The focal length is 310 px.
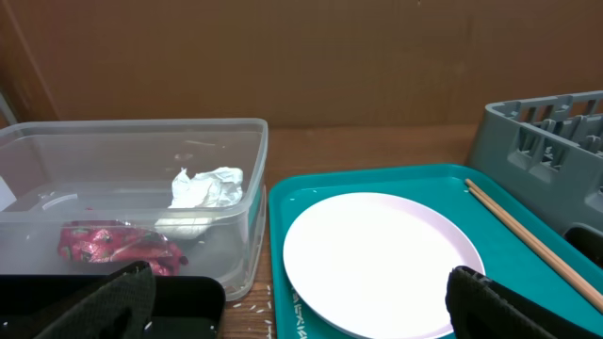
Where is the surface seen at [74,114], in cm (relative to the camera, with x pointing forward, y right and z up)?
(61.6, -46.3, 11.4)

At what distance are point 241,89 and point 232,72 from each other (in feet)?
0.115

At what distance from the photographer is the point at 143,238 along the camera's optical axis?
0.234 metres

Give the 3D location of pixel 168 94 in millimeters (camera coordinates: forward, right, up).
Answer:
(589, -259, 147)

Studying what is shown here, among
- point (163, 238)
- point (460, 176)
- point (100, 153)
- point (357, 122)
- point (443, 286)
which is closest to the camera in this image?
point (163, 238)

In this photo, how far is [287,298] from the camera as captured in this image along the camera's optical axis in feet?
0.889

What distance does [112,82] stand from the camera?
0.578m

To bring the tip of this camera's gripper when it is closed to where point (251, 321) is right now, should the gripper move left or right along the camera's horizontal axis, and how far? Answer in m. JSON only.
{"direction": "left", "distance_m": 0.042}

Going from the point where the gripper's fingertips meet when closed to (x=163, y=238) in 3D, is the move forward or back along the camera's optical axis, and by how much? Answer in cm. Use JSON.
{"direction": "forward", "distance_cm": 13.9}

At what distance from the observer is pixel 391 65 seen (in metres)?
0.560

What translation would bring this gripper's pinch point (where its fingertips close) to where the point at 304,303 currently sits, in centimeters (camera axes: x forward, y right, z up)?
(17.3, 0.3, -8.3)

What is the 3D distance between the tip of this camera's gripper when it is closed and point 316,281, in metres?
0.200

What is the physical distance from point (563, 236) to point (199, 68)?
588 mm

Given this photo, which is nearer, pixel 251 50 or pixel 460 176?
pixel 460 176

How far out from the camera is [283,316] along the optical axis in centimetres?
25.3

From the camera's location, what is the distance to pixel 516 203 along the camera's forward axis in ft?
1.205

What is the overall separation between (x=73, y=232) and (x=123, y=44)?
1.432ft

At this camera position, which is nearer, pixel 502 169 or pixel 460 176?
pixel 502 169

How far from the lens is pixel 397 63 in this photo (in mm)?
558

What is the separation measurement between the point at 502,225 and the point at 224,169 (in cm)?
32.8

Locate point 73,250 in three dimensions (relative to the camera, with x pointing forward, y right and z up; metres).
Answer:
(0.243, -0.184, -0.065)

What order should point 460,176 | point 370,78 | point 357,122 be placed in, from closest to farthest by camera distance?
point 460,176 < point 370,78 < point 357,122

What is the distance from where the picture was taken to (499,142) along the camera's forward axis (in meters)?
0.397

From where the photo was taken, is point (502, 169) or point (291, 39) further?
point (291, 39)

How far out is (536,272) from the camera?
296 millimetres

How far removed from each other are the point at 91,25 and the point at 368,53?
1.600 ft

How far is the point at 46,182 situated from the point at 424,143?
579mm
